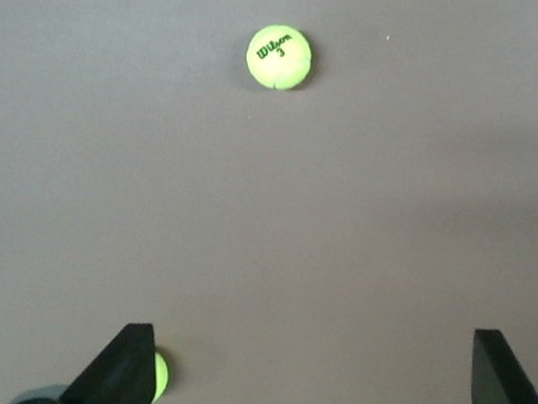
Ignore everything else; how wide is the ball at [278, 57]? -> 6.7 centimetres
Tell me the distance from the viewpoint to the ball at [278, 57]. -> 56.6 centimetres
